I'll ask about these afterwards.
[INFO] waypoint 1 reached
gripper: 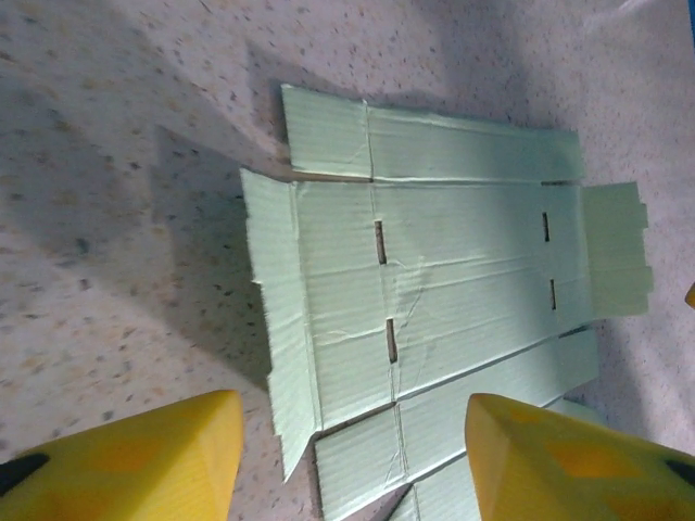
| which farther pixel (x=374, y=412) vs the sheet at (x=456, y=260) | The sheet at (x=456, y=260) |
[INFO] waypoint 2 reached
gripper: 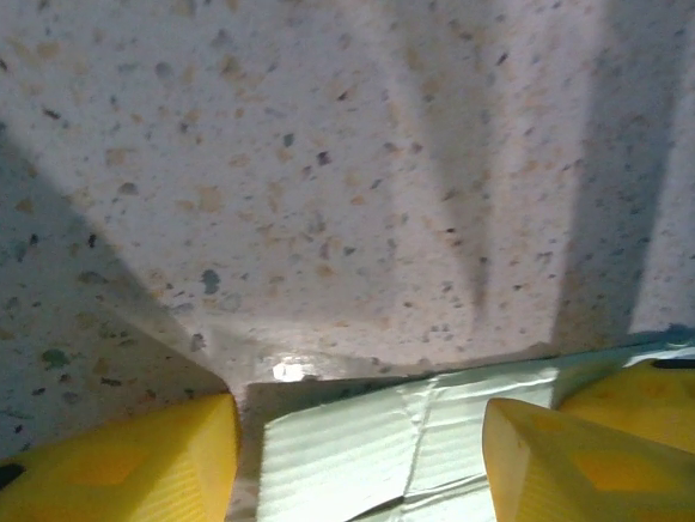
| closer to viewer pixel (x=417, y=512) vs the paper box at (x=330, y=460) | The paper box at (x=330, y=460) |
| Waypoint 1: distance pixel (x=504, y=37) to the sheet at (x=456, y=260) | 6 inches |
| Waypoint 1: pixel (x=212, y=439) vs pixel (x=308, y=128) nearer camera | Pixel (x=212, y=439) |
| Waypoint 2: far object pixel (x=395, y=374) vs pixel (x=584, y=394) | Pixel (x=584, y=394) |
